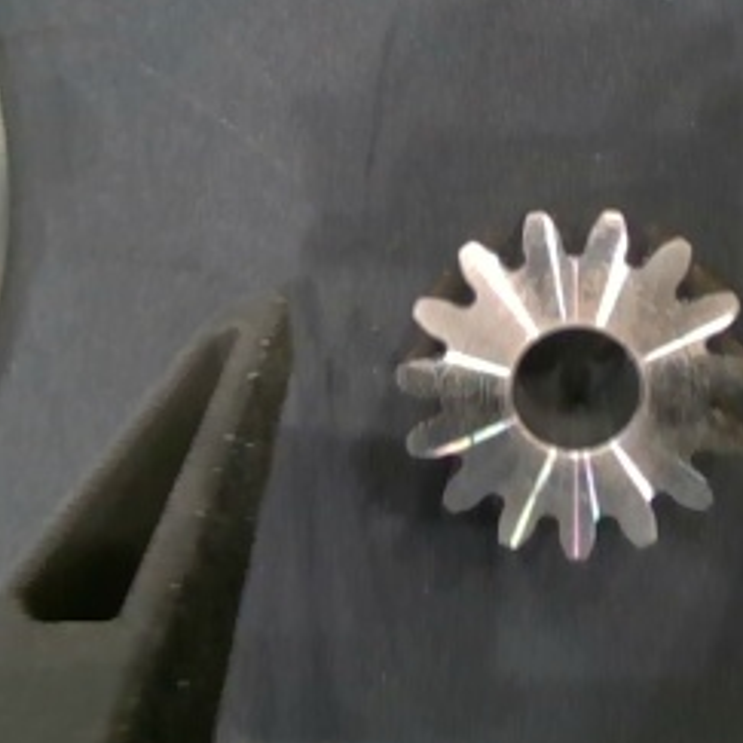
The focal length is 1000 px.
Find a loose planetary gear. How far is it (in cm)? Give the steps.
Position in the image: (579, 423)
Edge pixels: (550, 519), (608, 213)
Size in pixels = sqrt((608 - 550)^2 + (519 - 213)^2) = 311 px
Physical size: about 3.6 cm
Depth = focal length * physical size / size in pixels = 1000 * 3.6 / 311 = 11.6 cm
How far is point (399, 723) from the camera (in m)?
0.15
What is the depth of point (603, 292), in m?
0.11
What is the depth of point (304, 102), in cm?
13.3
